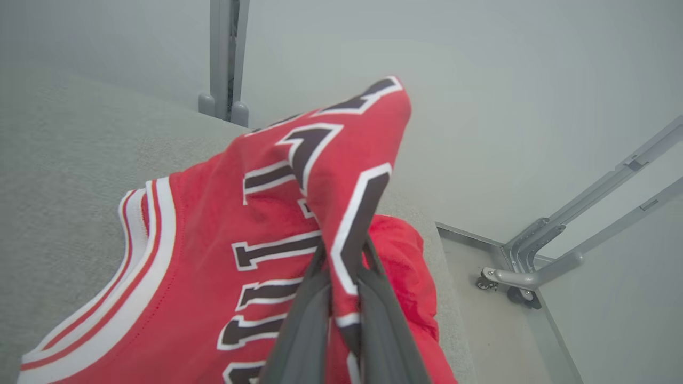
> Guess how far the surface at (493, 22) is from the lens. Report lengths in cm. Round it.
The depth is 48 centimetres.
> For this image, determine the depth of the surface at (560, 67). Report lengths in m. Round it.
Close to 0.52 metres.
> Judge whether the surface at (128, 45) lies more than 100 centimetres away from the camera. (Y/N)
N
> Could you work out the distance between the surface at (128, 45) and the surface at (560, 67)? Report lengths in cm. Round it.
About 90 centimetres apart.
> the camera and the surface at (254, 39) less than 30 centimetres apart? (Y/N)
N
